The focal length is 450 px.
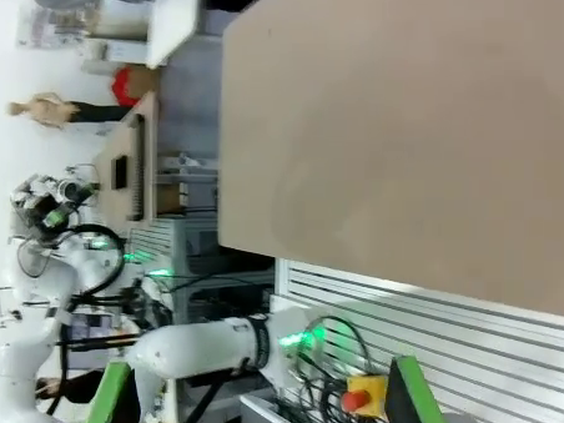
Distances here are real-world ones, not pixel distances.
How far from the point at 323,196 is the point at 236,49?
1.739 feet

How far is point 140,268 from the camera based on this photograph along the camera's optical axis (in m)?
1.974

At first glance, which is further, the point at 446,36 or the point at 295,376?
the point at 295,376

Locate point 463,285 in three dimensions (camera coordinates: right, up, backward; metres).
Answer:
(0.231, -0.089, -0.538)

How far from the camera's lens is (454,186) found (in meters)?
0.555

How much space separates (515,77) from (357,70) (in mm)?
299

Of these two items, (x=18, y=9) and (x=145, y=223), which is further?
(x=18, y=9)

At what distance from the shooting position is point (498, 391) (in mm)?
613

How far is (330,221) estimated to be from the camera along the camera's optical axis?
2.564 feet

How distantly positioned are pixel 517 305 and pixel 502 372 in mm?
210

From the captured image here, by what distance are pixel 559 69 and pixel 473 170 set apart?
16.9cm

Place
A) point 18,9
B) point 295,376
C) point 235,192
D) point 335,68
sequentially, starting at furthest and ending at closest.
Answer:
point 18,9
point 235,192
point 295,376
point 335,68

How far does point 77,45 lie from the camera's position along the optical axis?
14.556ft

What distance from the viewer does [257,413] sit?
1152mm

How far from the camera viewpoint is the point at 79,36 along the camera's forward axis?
437.4cm

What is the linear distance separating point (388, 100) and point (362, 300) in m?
0.427

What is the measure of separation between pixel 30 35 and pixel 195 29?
3.860 meters

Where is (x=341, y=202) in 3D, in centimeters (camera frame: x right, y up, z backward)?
(10.0, 1.5, -75.7)

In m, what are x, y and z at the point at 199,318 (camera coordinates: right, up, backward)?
(-0.411, -0.533, -2.186)

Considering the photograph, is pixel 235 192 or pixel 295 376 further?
pixel 235 192

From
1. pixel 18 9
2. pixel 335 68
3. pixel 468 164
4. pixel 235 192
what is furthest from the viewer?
pixel 18 9

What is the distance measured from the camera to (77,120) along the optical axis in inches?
169.83

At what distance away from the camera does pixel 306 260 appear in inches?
32.89
